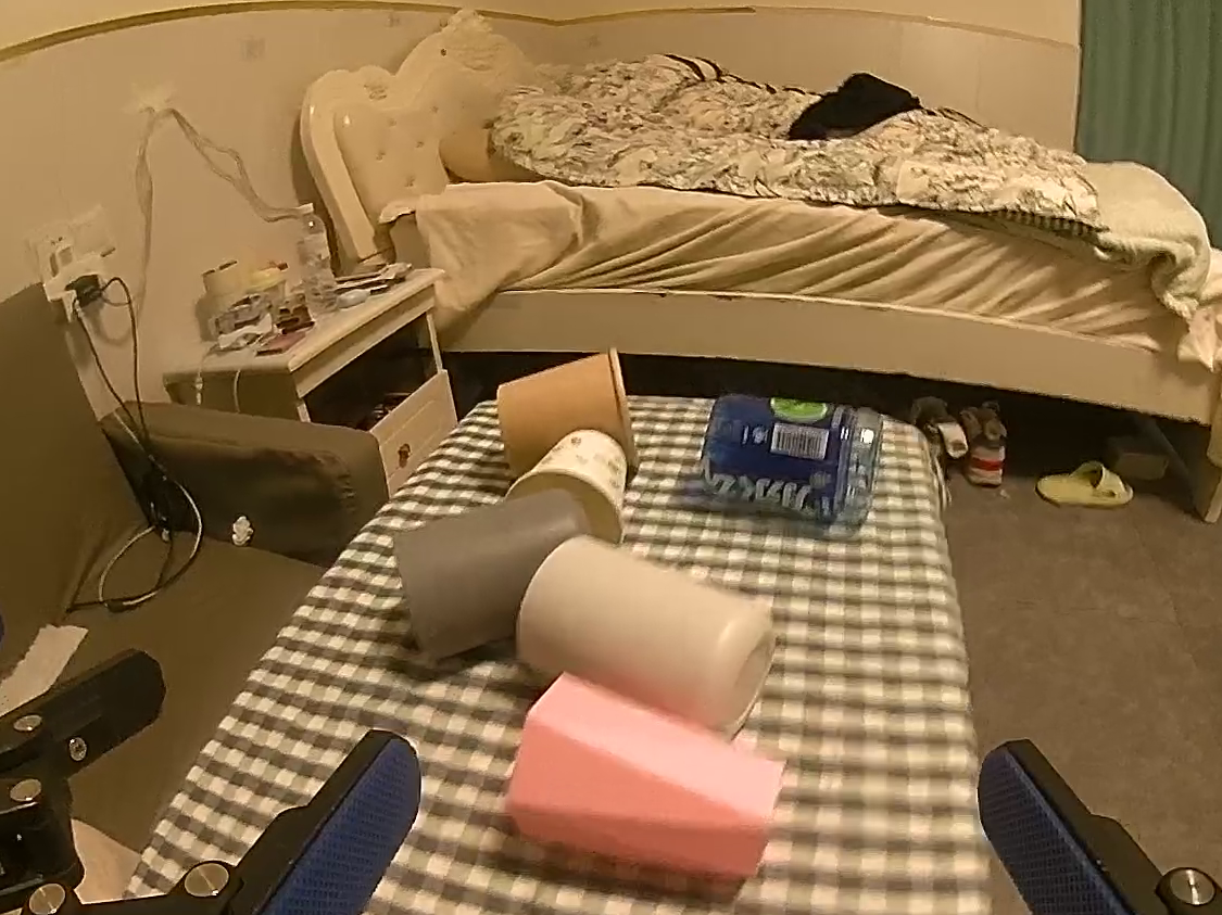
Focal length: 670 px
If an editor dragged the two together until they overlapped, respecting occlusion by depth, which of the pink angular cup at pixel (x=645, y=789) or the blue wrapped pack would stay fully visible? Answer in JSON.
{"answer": "the pink angular cup"}

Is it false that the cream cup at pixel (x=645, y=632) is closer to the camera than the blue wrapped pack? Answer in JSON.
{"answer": "no"}

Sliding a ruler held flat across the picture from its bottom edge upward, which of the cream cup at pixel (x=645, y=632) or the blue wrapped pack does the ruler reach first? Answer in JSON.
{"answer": "the cream cup"}

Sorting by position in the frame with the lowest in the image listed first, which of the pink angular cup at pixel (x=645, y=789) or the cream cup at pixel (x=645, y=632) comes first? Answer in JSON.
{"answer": "the pink angular cup"}

